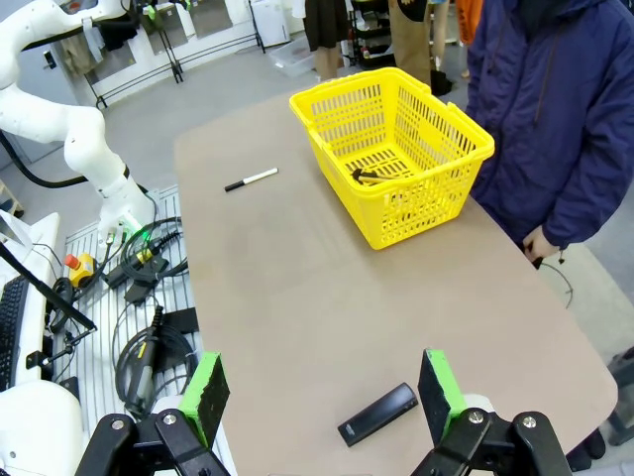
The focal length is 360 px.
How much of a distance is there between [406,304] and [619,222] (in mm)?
2009

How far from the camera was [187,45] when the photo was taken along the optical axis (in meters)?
3.61

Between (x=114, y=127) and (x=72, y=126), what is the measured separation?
3.16m

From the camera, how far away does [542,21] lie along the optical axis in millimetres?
496

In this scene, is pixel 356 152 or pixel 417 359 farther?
pixel 356 152

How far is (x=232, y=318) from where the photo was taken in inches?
24.33

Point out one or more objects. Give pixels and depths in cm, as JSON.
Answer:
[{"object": "basket", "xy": [395, 149], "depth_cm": 81.4}]

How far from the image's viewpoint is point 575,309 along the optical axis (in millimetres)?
1397

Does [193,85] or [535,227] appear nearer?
[535,227]

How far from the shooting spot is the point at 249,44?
153.13 inches

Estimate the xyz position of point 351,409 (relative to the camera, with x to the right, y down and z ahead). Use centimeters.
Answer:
(5.1, 23.8, 49.0)

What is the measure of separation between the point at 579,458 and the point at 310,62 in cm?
357.7

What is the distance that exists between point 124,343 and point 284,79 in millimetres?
2984

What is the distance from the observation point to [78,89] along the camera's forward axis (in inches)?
129.14

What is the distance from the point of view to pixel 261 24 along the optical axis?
3.56 m

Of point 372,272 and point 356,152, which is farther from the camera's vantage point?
point 356,152

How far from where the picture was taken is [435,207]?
0.60 m

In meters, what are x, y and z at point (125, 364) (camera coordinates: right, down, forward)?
(-0.453, 0.277, 0.735)
